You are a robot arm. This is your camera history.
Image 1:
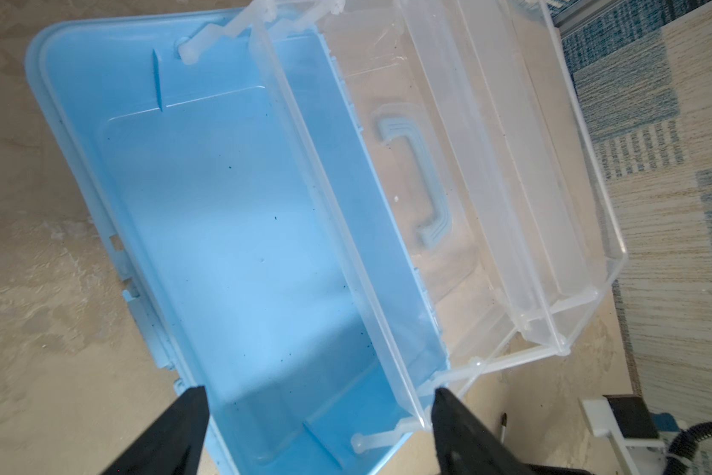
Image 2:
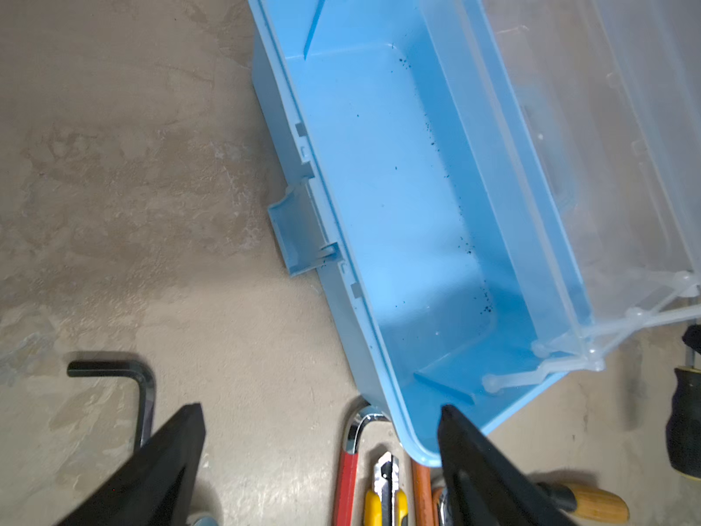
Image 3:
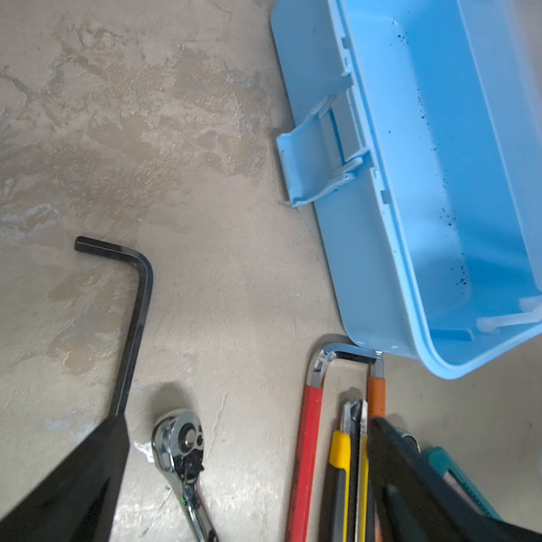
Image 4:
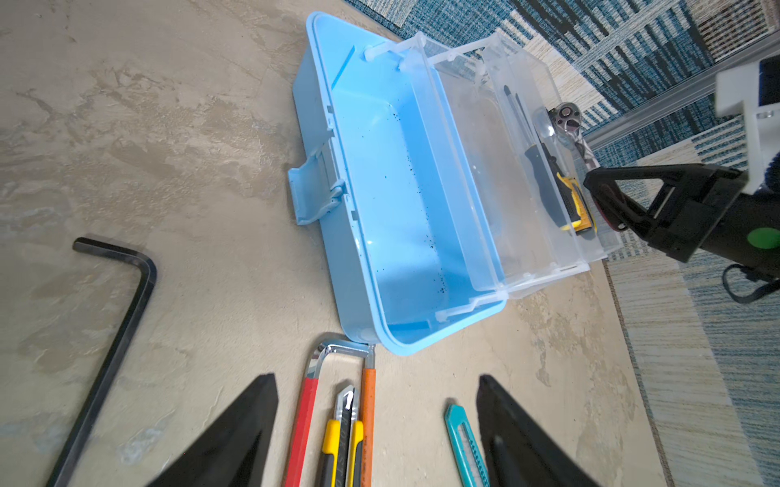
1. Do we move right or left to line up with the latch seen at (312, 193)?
Left.
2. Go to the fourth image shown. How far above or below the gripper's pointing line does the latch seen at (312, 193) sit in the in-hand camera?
Up 0.014 meters.
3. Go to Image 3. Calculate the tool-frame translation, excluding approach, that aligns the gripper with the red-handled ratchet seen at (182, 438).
Left 0.031 meters and down 0.060 meters.
